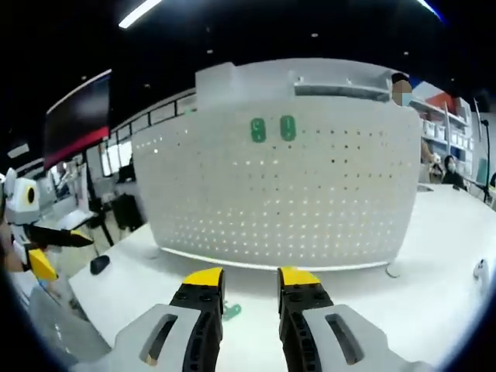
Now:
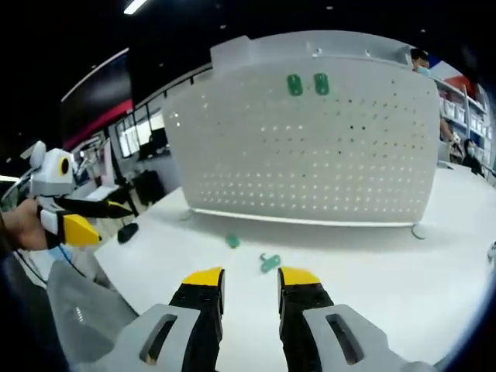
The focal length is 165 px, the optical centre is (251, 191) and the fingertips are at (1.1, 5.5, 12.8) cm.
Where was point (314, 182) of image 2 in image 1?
[287, 220]
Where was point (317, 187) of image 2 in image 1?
[290, 224]
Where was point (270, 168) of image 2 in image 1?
[241, 206]
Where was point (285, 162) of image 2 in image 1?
[256, 200]
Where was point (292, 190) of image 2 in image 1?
[265, 228]
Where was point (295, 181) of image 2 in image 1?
[268, 220]
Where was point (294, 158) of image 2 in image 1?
[265, 197]
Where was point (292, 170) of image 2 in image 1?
[263, 208]
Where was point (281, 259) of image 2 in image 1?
[241, 309]
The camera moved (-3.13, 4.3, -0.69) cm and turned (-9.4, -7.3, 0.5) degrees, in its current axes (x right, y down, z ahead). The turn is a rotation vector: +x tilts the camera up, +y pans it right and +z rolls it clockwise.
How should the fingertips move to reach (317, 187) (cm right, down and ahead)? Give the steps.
Same point in image 1: (290, 224)
Lens distortion: too large to triangulate
Depth by eye ≈ 33.8 cm
Right of the camera ≈ 14.4 cm
Down from the camera ≈ -1.0 cm
From the fingertips = (right, down, depth) - fingertips = (14.4, -1.0, 33.8) - (1.1, 5.5, 12.8) = (13.3, -6.5, 21.0) cm
Would the fingertips close on that exact spot? no
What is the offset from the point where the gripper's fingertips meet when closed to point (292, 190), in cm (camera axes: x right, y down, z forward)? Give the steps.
Same point in image 1: (265, 228)
Lens distortion: too large to triangulate
Depth by eye ≈ 36.3 cm
Right of the camera ≈ 9.4 cm
Down from the camera ≈ -0.3 cm
From the fingertips = (right, down, depth) - fingertips = (9.4, -0.3, 36.3) - (1.1, 5.5, 12.8) = (8.3, -5.8, 23.5) cm
Would the fingertips close on that exact spot? no
